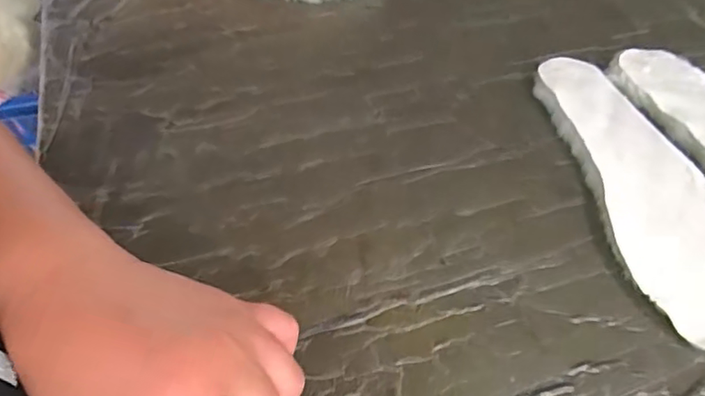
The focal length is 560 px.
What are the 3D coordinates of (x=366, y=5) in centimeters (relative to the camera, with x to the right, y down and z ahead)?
(1.5, -19.8, 56.5)

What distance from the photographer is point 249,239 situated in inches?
15.62

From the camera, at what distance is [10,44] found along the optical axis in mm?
872

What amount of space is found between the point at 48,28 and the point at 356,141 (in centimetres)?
32.8

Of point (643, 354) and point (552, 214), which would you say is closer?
point (643, 354)

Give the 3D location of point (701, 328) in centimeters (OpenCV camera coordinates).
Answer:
(21.8, 8.1, 34.0)

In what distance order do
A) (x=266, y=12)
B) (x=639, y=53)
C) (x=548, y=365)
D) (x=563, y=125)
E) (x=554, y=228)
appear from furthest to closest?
(x=266, y=12) > (x=639, y=53) > (x=563, y=125) > (x=554, y=228) > (x=548, y=365)

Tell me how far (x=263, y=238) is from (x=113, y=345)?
18.2cm

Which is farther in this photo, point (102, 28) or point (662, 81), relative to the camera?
point (102, 28)

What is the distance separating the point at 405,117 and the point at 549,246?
159mm

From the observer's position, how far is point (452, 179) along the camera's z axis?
42.5 cm

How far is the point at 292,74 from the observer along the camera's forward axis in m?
0.501

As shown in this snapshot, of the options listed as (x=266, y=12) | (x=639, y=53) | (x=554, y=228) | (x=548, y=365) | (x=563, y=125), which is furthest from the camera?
(x=266, y=12)

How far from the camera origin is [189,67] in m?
0.507

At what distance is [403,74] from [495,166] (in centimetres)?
12.8

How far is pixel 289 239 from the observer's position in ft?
1.300

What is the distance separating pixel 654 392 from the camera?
327mm

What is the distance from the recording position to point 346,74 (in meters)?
0.498

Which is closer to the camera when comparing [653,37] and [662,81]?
[662,81]

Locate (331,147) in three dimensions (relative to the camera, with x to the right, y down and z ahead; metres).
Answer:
(-0.016, -0.041, 0.449)

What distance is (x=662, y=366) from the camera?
337mm

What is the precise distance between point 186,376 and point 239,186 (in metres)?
0.221

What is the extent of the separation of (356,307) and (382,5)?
0.334m
